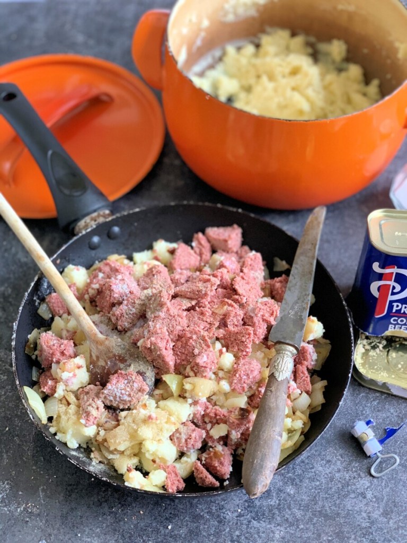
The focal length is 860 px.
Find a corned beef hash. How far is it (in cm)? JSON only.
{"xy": [187, 359], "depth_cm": 69.3}
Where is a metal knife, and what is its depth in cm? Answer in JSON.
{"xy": [281, 362], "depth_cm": 67.4}
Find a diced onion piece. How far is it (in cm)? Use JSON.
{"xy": [36, 404], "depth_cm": 69.1}
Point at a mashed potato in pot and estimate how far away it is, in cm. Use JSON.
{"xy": [289, 77], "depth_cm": 85.5}
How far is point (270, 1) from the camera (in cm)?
88.3
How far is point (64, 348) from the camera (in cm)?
71.4
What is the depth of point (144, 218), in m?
0.816
